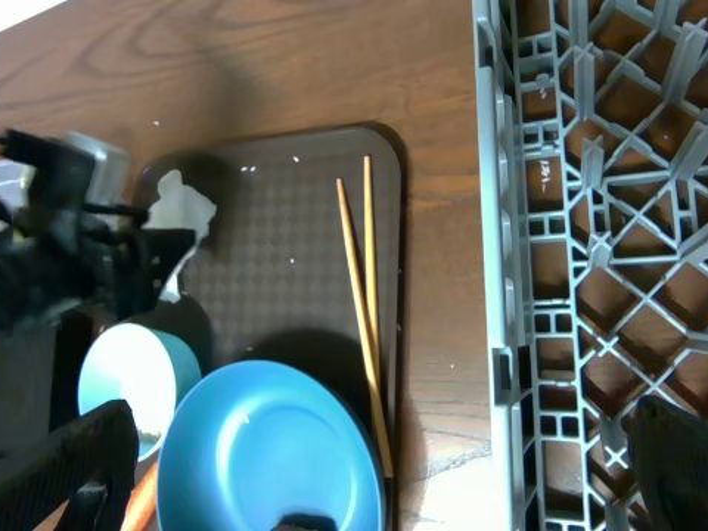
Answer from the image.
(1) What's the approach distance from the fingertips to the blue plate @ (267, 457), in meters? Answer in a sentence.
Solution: The gripper's remaining advance to be level with the blue plate @ (267, 457) is 0.228 m.
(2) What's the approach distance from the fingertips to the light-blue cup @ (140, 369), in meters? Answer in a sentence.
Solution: The gripper's remaining advance to be level with the light-blue cup @ (140, 369) is 0.300 m.
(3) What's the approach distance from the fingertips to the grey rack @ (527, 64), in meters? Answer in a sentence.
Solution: The gripper's remaining advance to be level with the grey rack @ (527, 64) is 0.304 m.
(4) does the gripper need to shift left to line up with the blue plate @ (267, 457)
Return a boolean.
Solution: true
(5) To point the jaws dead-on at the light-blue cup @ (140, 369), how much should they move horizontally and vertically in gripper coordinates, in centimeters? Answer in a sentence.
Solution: To center the light-blue cup @ (140, 369) on the tool axis, the gripper moves 23.8 cm to the left and 21.1 cm down.
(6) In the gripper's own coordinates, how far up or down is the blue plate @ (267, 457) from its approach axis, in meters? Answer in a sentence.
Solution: The gripper's vertical error to the blue plate @ (267, 457), expressed in its own frame, is 0.248 m down.
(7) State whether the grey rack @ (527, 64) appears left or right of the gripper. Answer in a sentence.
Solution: The grey rack @ (527, 64) lies to the gripper's right.
